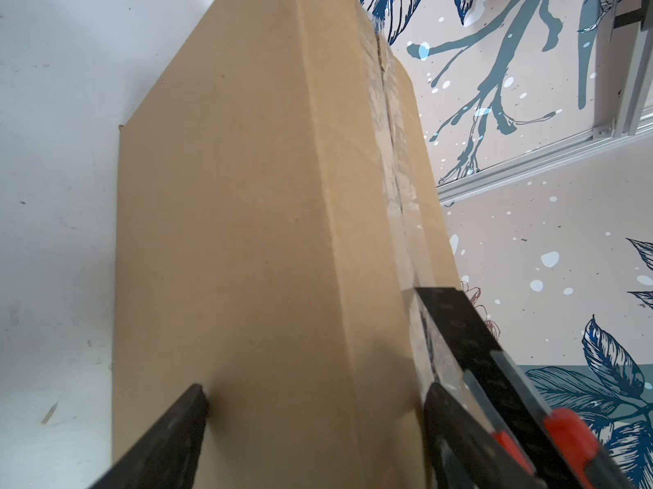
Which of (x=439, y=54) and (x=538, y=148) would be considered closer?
(x=439, y=54)

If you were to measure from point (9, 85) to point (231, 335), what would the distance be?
19.0 cm

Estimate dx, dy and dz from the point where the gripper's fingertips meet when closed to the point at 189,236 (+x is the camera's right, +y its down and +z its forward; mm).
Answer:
(-53, -52, 19)

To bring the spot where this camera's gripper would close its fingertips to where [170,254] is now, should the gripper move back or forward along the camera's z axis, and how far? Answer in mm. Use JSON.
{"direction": "forward", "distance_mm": 27}

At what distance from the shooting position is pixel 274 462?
75 mm

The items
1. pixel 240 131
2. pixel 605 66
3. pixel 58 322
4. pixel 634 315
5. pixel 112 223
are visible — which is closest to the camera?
pixel 240 131

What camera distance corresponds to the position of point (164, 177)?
0.13 m

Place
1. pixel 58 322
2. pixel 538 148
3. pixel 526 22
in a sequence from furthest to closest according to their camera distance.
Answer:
pixel 538 148 > pixel 526 22 > pixel 58 322

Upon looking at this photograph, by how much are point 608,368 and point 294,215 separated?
0.73 metres

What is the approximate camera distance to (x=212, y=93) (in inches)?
4.55

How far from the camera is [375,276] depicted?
8.7cm

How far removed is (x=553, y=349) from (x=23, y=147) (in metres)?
0.81

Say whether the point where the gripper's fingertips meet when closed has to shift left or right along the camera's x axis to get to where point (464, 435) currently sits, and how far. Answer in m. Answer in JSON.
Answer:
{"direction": "right", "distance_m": 0.041}

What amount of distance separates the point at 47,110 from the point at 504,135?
0.77 metres

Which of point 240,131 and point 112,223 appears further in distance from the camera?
point 112,223

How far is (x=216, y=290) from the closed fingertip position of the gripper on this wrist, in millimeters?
48

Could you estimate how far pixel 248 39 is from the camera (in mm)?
104

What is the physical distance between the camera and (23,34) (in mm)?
151

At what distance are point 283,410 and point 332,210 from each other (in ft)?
0.17

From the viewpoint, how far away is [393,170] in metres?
0.13

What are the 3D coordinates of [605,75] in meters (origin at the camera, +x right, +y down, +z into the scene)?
(0.502, -0.287, 0.516)

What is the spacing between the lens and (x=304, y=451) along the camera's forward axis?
0.07 metres

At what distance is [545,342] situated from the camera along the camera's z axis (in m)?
0.60

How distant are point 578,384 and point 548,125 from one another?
0.50 meters

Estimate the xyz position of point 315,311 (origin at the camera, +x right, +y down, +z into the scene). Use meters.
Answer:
(-0.003, 0.016, 0.072)

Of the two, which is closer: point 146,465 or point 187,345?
point 146,465

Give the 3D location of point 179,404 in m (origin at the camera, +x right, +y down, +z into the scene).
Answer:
(-0.044, 0.045, 0.081)
